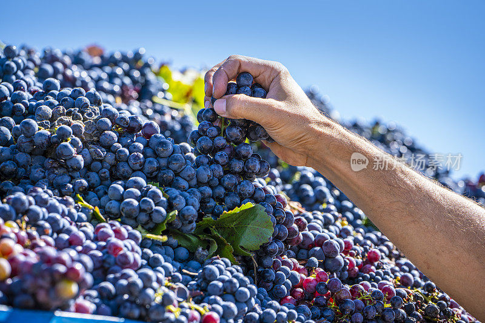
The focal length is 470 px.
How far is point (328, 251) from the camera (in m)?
0.58
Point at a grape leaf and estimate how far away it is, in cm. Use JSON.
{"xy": [240, 227], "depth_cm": 52.2}
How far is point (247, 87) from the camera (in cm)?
59.5
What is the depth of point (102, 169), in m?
0.51
